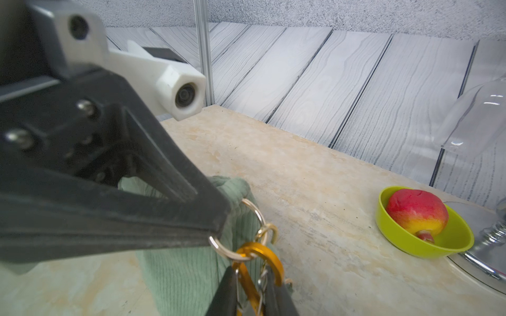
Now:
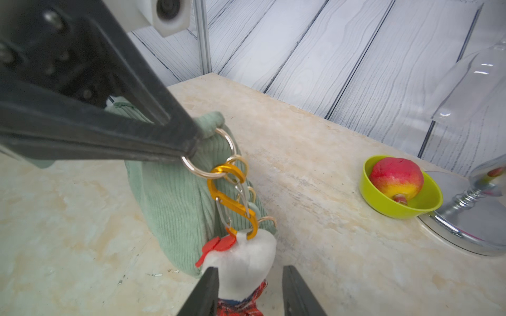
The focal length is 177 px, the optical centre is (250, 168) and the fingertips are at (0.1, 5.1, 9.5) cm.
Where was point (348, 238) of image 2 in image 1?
[372, 283]
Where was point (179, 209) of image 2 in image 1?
[188, 276]
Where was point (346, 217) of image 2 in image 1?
[366, 256]
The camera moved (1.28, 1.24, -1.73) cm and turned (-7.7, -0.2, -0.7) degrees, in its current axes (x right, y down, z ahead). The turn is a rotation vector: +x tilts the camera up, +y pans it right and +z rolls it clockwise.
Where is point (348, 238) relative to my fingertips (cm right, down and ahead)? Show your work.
Match in image 1: (372, 283)
Lens distortion: small, but non-square pixels can throw off triangulation
Estimated depth ≈ 26.0 cm
Right of the camera ≈ 14.3 cm
Down from the camera ≈ 9.6 cm
From the fingertips = (right, down, depth) − fingertips = (14.3, 9.6, 26.0) − (0.1, 5.1, 9.5) = (14.2, 4.5, 16.5) cm
If I closed now, would that point be between the fingertips? no
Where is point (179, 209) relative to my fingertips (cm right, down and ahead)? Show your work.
Match in image 1: (188, 276)
Lens distortion: small, but non-square pixels can throw off triangulation
Estimated depth ≈ 13.1 cm
Right of the camera = (x − centre x) × depth / focal length = (179 − 250) × 13.1 / 177 = -5.3 cm
Down from the camera = (y − centre y) × depth / focal length = (209 − 168) × 13.1 / 177 = 3.0 cm
From the fingertips = (right, down, depth) − fingertips = (-5.3, 3.0, 13.1) − (0.1, 5.1, 9.5) = (-5.4, -2.1, 3.6) cm
If I closed now, would that point be between the fingertips? no
